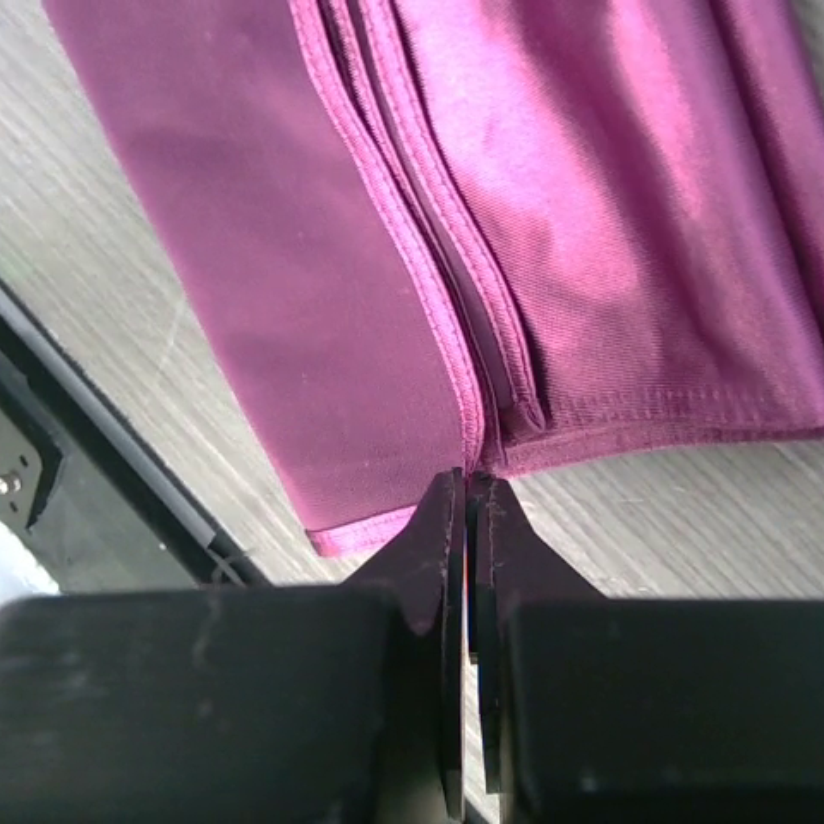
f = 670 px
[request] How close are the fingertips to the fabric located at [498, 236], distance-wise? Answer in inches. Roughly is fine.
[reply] Approximately 2 in.
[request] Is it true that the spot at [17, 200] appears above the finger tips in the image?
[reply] Yes.
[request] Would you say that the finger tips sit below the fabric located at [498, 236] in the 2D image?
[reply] Yes.
